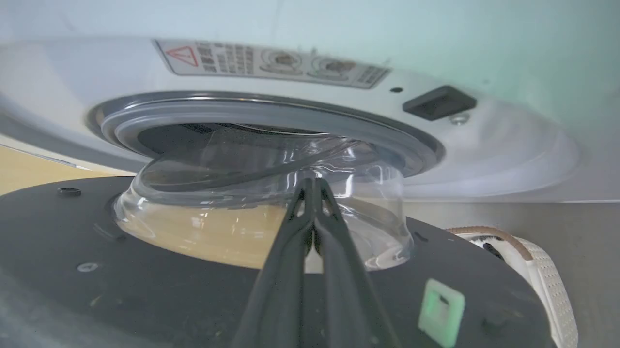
point 548,286 observed depth (inches): 11.4
point 479,228 z-depth (inches): 14.5
point 566,257 z-depth (inches): 14.7
